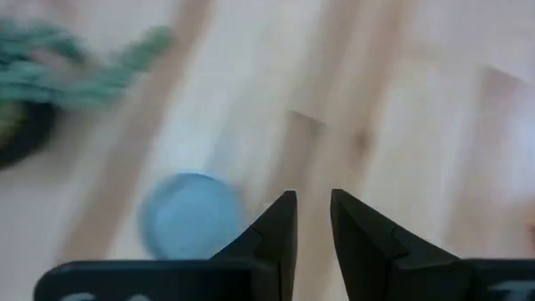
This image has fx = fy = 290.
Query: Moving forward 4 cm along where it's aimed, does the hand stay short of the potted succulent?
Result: Yes
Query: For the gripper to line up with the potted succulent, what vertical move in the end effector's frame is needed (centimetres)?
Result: 2.9 up
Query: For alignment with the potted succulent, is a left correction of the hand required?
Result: Yes
